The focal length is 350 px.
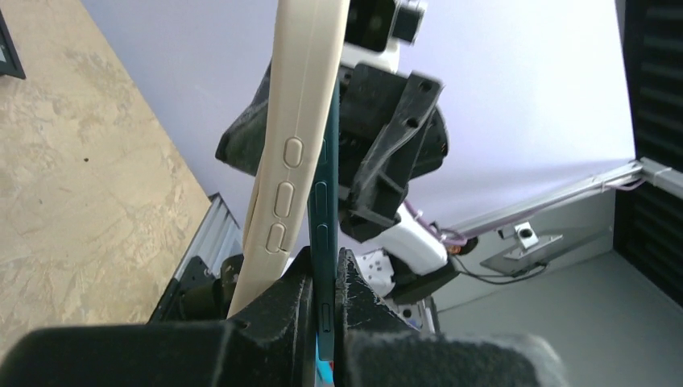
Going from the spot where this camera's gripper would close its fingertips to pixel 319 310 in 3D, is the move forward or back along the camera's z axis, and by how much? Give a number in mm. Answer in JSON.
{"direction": "back", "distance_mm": 35}

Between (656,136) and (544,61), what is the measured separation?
90.13 inches

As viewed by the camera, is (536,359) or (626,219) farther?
(626,219)

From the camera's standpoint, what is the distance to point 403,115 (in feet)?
0.72

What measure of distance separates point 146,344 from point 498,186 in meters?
0.86

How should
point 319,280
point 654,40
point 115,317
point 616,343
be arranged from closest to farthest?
point 319,280 < point 115,317 < point 654,40 < point 616,343

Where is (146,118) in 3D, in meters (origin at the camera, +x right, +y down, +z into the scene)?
(-0.361, -0.141, 0.616)

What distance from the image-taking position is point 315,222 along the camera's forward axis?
10.1cm

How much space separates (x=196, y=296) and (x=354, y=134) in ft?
1.30

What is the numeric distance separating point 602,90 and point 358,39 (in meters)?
0.72

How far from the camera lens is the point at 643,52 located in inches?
83.24

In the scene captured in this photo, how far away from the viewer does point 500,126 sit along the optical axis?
741 mm

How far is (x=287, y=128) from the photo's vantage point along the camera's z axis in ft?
0.26

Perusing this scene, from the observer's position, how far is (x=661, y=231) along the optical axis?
8.566ft

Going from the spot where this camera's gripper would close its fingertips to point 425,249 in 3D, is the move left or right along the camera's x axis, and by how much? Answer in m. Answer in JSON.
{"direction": "right", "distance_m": 0.118}

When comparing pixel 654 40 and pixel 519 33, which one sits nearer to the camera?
pixel 519 33

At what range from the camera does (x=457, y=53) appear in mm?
667

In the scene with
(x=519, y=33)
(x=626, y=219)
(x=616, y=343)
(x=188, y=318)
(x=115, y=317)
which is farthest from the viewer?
(x=626, y=219)

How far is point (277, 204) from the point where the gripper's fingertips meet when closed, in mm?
66

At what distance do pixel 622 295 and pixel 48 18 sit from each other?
12.499ft

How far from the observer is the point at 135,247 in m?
0.48

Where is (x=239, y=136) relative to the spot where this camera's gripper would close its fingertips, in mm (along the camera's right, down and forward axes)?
(-46, -54, 25)

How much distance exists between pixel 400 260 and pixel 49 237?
44.1 cm

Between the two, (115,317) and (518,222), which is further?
(518,222)

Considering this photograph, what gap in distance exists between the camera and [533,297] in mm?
3127

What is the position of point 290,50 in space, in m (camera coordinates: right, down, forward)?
(-0.012, -0.030, 0.072)

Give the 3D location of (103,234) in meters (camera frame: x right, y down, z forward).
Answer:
(-0.309, 0.048, 0.434)
